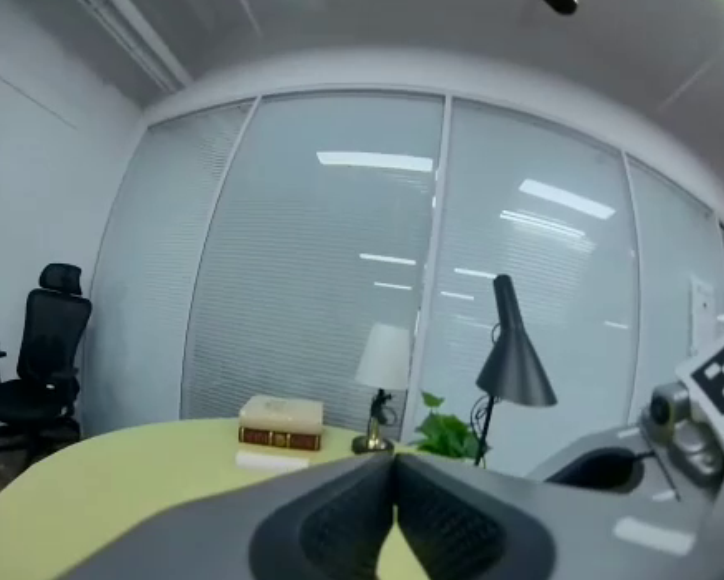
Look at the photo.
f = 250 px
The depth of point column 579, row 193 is 1.018 m.
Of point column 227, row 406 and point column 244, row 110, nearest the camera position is point column 227, row 406.
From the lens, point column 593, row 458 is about 0.102 m away.
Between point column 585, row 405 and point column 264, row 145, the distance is 2.109 m.
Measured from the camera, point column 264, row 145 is 1.311 m away.
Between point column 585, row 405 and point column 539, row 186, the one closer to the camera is point column 585, row 405.
